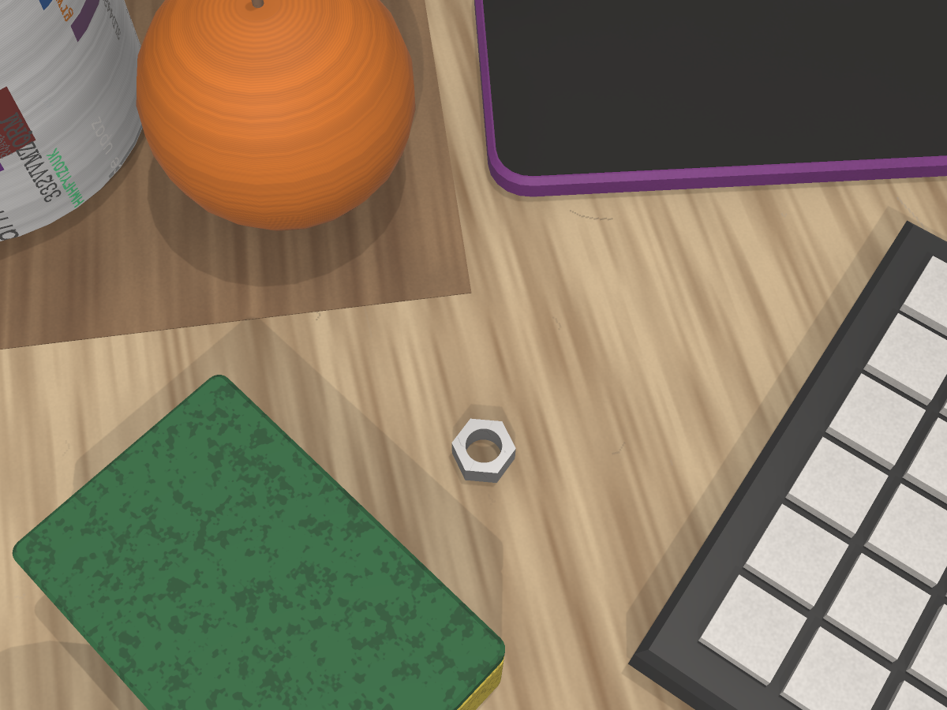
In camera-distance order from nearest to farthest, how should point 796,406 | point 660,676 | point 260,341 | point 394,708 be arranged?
point 394,708, point 660,676, point 796,406, point 260,341

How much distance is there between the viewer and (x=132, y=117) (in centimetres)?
30.0

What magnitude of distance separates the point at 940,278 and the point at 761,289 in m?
0.042

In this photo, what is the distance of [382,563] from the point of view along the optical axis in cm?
23.1

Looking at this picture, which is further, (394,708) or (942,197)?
(942,197)

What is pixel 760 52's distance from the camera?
31.8 centimetres

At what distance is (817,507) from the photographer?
0.251m

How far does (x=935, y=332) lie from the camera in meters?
0.274

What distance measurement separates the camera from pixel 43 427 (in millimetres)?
277

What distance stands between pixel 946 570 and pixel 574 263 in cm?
11.3

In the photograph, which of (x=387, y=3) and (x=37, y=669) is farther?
(x=387, y=3)

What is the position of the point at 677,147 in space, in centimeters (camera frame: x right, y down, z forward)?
(5.3, -5.4, 30.4)

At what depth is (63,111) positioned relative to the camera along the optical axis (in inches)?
10.67

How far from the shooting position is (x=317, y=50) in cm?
25.4

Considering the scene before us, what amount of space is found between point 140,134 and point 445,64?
86 mm

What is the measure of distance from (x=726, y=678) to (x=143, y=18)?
237mm

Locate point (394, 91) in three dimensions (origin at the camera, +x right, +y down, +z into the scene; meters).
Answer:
(-0.018, -0.060, 0.267)
